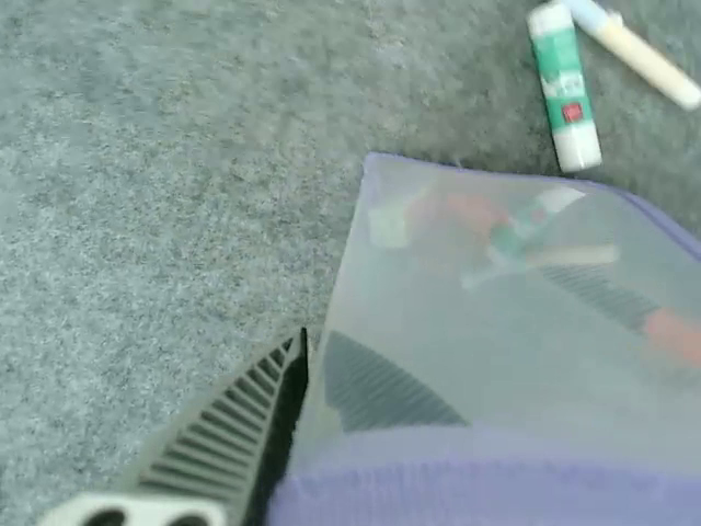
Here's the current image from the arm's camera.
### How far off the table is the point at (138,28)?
0.0 inches

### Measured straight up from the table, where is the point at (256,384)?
5.4 inches

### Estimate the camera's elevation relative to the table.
9.5 inches

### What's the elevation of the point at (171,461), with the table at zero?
6.3 inches

